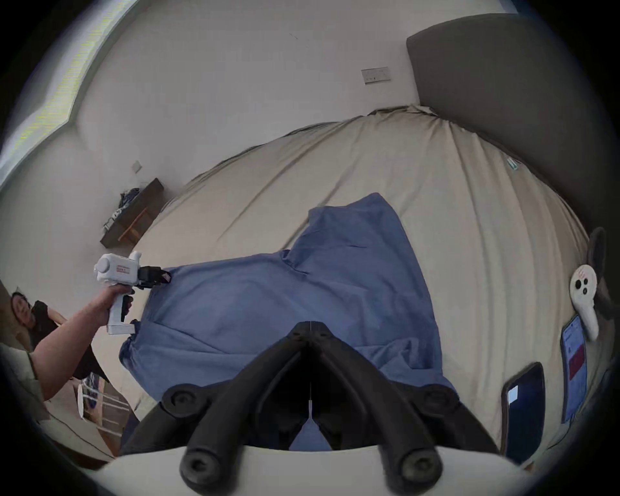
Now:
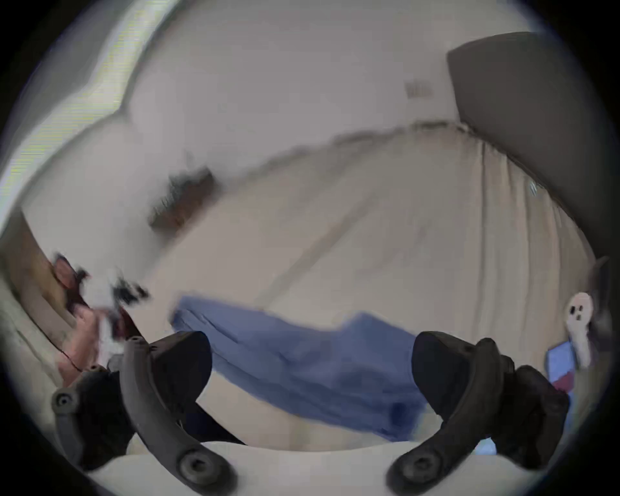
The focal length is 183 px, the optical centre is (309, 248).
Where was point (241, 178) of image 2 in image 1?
[191, 184]
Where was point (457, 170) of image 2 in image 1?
[429, 150]
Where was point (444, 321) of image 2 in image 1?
[459, 330]
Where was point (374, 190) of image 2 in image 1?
[337, 178]
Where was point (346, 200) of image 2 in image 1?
[306, 192]
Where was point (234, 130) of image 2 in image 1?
[182, 132]
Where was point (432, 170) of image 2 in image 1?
[400, 151]
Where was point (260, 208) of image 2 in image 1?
[209, 213]
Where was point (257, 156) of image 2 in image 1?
[206, 157]
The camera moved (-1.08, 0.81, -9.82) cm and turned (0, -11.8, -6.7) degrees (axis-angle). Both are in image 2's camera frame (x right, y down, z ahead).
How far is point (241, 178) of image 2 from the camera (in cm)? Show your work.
Match in image 1: (191, 184)
Lens distortion: too large to triangulate
Depth by eye ≈ 166.2 cm
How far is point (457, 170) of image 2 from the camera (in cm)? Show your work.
Match in image 1: (429, 150)
Lens distortion: too large to triangulate
Depth by eye ≈ 45.3 cm
